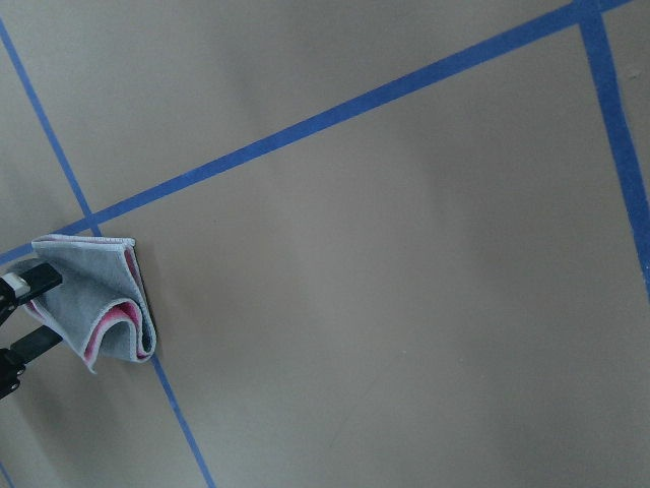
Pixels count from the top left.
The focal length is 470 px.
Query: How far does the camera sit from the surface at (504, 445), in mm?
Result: Around 311 mm.
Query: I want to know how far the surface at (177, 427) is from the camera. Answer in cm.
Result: Its depth is about 45.0 cm.
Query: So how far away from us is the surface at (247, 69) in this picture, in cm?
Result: The camera is 30.5 cm from the surface at (247, 69).
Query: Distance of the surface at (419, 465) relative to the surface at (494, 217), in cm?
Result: 19.6 cm or so.
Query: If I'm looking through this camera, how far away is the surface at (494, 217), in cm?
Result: It's about 26.9 cm away.
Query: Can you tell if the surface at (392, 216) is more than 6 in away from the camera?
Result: yes
